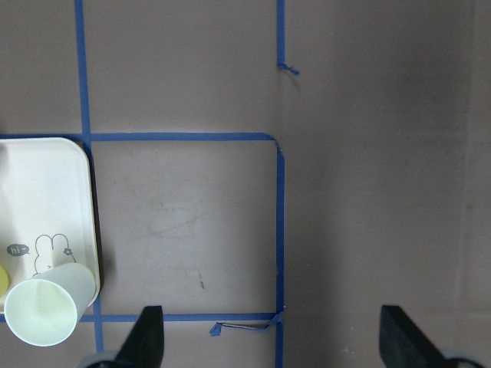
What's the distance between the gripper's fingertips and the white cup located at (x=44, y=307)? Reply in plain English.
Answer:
42.0 centimeters.
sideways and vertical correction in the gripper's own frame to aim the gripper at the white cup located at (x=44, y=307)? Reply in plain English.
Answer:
You'd move 27.8 centimeters to the left and 13.4 centimeters down.
